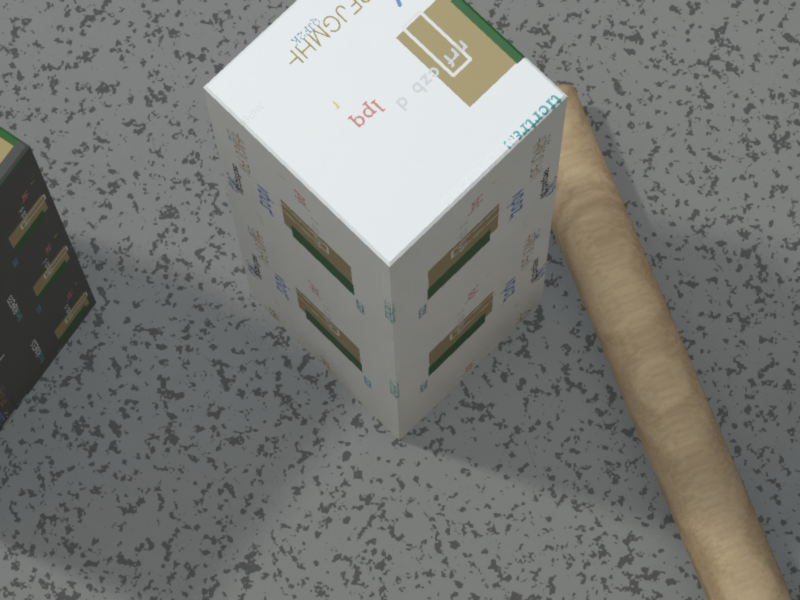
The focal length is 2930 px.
- If I'm looking through this camera, how far away is the box at (390, 189)?
- 757 mm
- Compared to point (270, 58), how much farther from the lens is point (321, 469)?
- 179 mm
- Estimate depth: point (2, 428).
- 950 mm
- Point (437, 534) is how far from the camera?
- 940 mm
- Estimate how far from the lens point (282, 288) is.
- 904 mm
- Checking: how far is point (73, 332) from my camera right now?
- 958 mm
